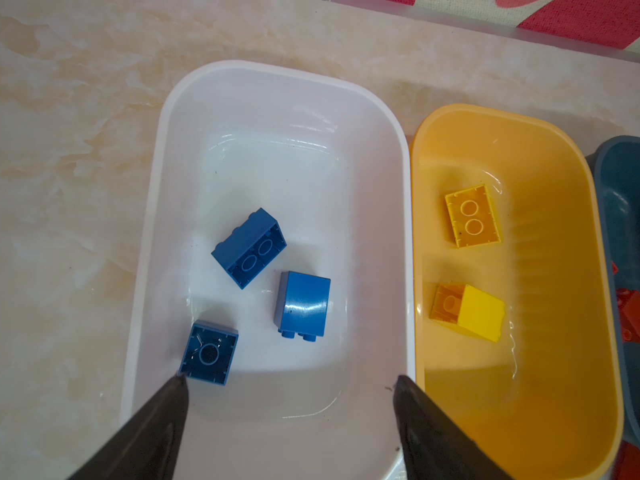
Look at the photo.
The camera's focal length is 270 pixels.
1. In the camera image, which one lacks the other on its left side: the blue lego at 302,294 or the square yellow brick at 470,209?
the blue lego
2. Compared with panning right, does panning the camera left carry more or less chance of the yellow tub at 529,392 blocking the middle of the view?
less
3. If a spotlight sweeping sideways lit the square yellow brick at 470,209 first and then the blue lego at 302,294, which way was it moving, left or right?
left
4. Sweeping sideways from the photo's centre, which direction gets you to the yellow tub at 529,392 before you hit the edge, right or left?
right
